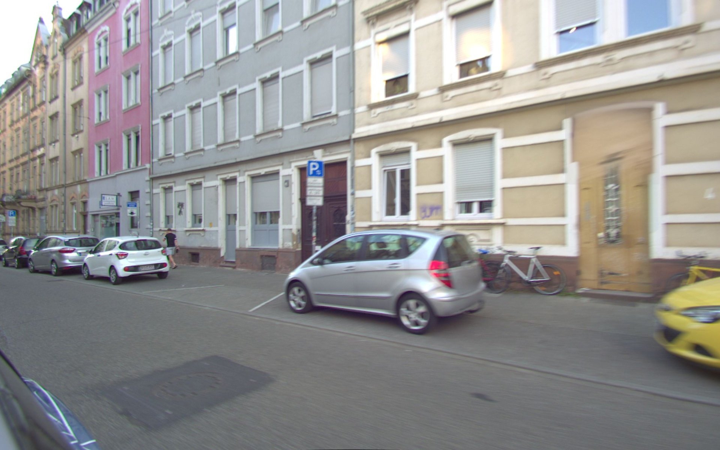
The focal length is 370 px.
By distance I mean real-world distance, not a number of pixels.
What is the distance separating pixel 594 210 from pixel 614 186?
0.61 metres

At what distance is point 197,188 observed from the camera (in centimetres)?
1760

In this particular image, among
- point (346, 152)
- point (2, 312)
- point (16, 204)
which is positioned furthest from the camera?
point (16, 204)

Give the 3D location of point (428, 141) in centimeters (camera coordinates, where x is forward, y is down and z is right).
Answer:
(1044, -222, 206)

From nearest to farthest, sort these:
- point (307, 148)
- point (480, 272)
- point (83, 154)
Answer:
point (480, 272), point (307, 148), point (83, 154)

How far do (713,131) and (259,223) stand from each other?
13684mm

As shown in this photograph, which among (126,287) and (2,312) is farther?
(126,287)

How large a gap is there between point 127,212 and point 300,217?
11.4 meters

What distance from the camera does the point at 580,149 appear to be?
8.39 metres

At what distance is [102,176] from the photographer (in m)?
24.0

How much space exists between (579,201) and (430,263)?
481cm

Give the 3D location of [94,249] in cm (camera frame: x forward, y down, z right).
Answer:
(1297, 88, -900)

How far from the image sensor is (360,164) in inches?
462

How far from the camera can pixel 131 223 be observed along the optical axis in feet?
70.7

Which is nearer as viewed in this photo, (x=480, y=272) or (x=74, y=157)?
(x=480, y=272)

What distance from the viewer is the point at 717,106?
6932mm

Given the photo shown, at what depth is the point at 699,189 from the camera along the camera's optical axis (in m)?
7.08

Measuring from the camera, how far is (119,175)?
22.1 meters

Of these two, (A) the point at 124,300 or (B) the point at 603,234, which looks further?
(A) the point at 124,300

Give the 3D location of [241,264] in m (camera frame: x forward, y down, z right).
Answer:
(15.16, 1.61, -4.59)

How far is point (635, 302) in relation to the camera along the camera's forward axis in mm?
7256

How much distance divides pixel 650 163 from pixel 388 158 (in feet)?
20.7

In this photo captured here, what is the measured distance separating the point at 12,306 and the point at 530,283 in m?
11.8
